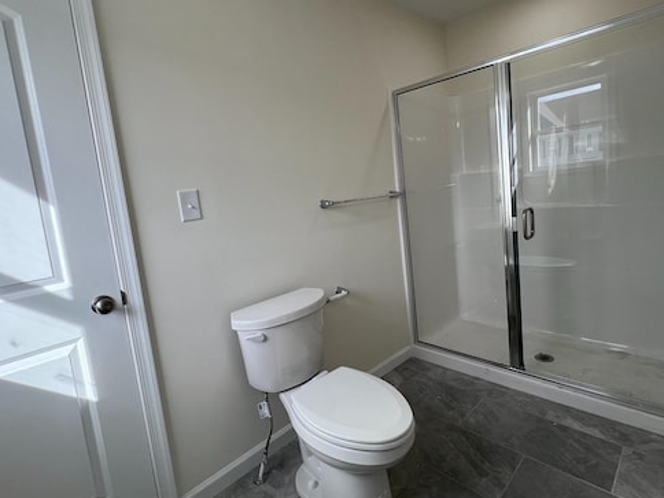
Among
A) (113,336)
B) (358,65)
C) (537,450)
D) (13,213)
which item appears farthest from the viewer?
(358,65)

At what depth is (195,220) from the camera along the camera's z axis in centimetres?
138

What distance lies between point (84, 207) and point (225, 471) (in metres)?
1.18

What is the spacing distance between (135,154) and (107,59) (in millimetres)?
311

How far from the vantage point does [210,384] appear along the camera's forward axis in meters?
1.48

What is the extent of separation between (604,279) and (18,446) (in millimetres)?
2875

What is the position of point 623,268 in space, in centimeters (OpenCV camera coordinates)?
(177, 11, 212)

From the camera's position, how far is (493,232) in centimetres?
233

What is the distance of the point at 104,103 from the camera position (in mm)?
1131

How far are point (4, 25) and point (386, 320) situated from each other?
2.09m

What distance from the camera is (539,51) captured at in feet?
5.25

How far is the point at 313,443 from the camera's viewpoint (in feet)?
3.89

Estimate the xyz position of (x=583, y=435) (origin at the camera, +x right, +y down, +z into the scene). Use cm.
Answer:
(113, 83, 161)

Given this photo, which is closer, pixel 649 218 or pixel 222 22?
pixel 222 22

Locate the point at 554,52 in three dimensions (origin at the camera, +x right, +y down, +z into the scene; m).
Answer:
(1.33, -1.18, 2.03)

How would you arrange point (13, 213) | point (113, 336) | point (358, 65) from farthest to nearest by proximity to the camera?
point (358, 65) → point (113, 336) → point (13, 213)

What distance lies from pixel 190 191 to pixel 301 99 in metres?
0.72

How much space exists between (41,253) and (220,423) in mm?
925

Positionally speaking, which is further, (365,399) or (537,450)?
(537,450)

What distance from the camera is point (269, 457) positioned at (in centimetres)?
169

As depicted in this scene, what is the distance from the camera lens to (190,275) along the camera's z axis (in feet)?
4.54

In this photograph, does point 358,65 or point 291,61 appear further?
point 358,65

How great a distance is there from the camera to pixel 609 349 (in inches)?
85.5
